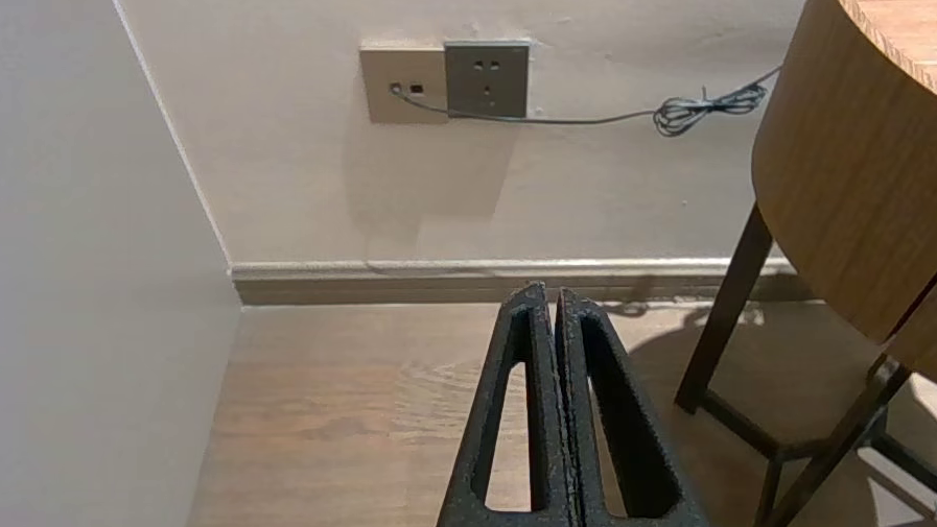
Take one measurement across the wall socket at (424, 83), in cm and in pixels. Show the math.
Actual size ≈ 18.9 cm
Edge pixels: (365, 87), (527, 77)
Size in the image = √((527 - 365)² + (87 - 77)²) = 162 px
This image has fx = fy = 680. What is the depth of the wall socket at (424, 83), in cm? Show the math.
Depth = focal length × actual size / size in the image = 680 × 18.9 / 162 = 79.3 cm
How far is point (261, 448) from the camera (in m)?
0.971
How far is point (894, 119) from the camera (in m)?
0.367
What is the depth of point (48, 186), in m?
0.572
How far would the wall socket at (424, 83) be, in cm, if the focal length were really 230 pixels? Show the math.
Depth = focal length × actual size / size in the image = 230 × 18.9 / 162 = 26.8 cm
